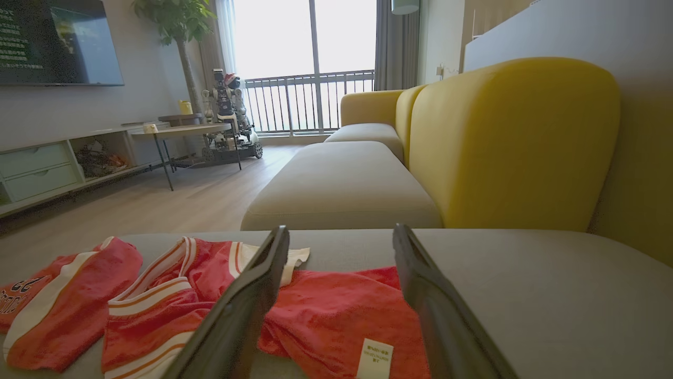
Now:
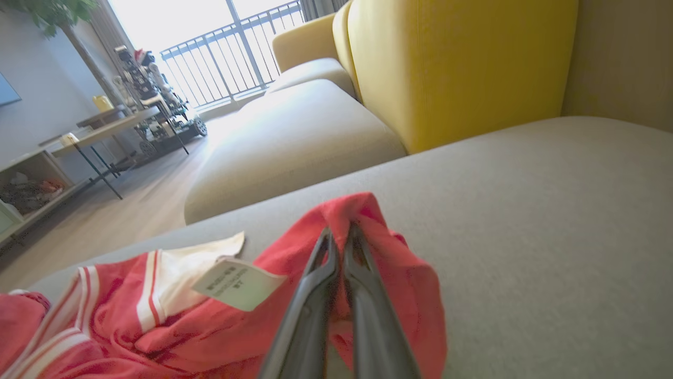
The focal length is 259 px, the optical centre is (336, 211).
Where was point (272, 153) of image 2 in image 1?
[328, 193]
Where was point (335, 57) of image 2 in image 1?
[393, 125]
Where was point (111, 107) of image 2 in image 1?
[191, 113]
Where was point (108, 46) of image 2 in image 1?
[206, 65]
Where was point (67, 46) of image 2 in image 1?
[174, 55]
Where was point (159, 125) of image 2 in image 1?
[223, 138]
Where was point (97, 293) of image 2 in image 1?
[193, 259]
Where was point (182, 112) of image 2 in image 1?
[247, 134]
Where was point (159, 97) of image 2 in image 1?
[233, 116]
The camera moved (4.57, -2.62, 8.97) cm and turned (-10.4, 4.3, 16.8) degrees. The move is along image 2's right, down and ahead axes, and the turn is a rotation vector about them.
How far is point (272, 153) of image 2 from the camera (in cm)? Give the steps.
Match in image 1: (328, 193)
Lens distortion: small
Without the rotation = (328, 193) rotated by (10.4, -4.3, -16.8) degrees = (296, 151)
Shift in x = 296 - 272 = 24 px
Pixels from centre = 296 - 336 = -40 px
Depth = (focal length * move right - pixels from centre * move ahead) / shift = (259 * 4.57 - (-40) * 8.97) / 24 = (1183.63 - (-358.8)) / 24 = 1542.43 / 24 = 64.3 cm
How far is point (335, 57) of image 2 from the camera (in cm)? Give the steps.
Match in image 1: (393, 125)
Lens distortion: small
Without the rotation = (393, 125) rotated by (10.4, -4.3, -16.8) degrees = (341, 59)
Shift in x = 341 - 335 = 6 px, too small to triangulate
Depth ≈ 239.2 cm
